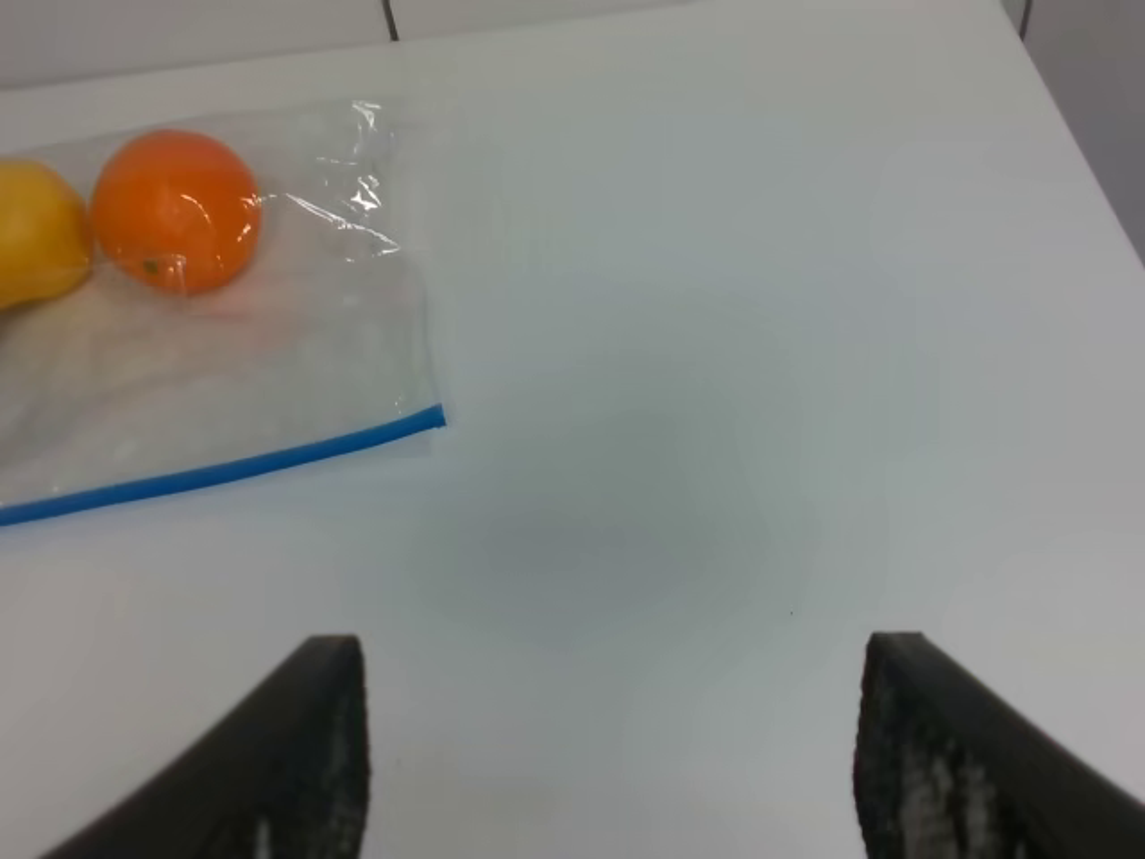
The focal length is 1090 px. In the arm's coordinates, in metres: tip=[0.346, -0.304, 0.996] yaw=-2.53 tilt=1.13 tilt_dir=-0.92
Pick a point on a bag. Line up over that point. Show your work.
Bag: pixel (235, 383)
Spot straight below the gripper: below the image
Error right in the image ≈ -0.164 m
Error up in the image ≈ 0.287 m
Image right, in the arm's axes = (cos(yaw), sin(yaw)) = (cos(-2.53), sin(-2.53)) = (-0.819, -0.574)
Image up, in the arm's axes = (-sin(yaw), cos(yaw)) = (0.574, -0.819)
Move = error right · image right + error up · image up = -0.164 · (-0.819, -0.574) + 0.287 · (0.574, -0.819) = (0.299, -0.141) m
New position = tip + move = (0.346, -0.304) + (0.299, -0.141) = (0.645, -0.445) m
Length of the move = √(0.299² + (-0.141)²) = 0.331 m
Lined up to begin with (within 0.02 m)? 0.331 ≥ 0.02, so no
